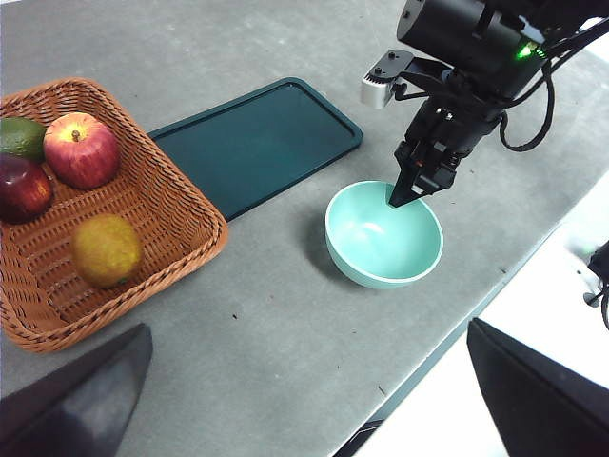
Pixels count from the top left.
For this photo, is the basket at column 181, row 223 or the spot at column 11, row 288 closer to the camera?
the spot at column 11, row 288
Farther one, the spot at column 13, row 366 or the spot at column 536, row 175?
the spot at column 536, row 175
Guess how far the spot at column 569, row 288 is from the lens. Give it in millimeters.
518 millimeters
